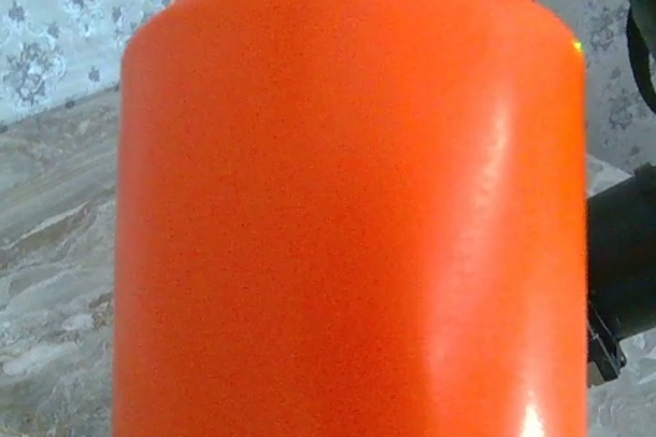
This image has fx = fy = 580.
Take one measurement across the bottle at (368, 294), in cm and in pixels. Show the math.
True size ≈ 5.1 cm
Edge pixels: (115, 294), (584, 294)
Size in the image = 584 − 115 = 469 px
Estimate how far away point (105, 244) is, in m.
0.389
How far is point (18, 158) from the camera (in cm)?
43.2
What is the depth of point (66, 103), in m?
0.493
